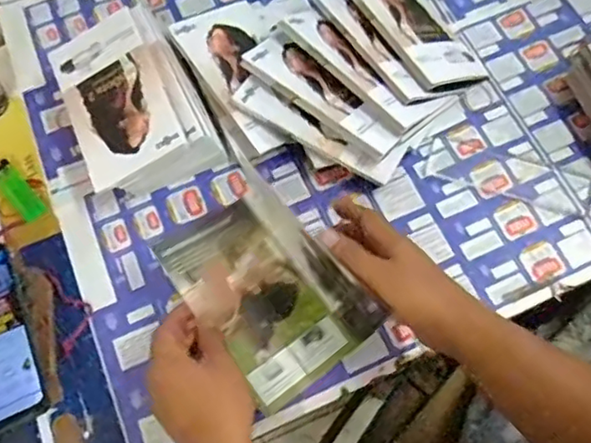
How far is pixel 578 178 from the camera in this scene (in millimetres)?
608

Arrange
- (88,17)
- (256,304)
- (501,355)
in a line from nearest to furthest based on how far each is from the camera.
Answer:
(501,355), (256,304), (88,17)

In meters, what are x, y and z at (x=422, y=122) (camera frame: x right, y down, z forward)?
(0.133, -0.103, 0.624)

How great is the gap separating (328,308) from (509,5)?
1.405ft

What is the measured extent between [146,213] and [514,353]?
37.9 centimetres

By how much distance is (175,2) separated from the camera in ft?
2.406

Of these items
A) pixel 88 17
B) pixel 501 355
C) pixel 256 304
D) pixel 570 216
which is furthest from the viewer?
pixel 88 17

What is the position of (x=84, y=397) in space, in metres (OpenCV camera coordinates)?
(-0.189, 0.158, 0.549)

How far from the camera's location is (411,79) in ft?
2.005

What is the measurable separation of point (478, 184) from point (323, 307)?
21.0 centimetres

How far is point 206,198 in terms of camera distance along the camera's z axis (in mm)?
625

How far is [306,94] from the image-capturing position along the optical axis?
1.975 feet

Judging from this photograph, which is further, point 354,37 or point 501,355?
point 354,37

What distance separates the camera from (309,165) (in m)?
0.624

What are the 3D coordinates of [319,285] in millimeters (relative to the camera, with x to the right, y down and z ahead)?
(22, 58, 543)

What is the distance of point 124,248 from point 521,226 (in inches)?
15.59

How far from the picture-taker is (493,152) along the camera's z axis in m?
0.621

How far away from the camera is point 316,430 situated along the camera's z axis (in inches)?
47.97

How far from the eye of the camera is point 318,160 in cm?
61.6

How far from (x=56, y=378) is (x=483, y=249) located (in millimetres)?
417

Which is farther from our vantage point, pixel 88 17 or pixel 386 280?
pixel 88 17

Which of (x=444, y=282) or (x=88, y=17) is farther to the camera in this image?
(x=88, y=17)

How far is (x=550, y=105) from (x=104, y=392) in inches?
21.11
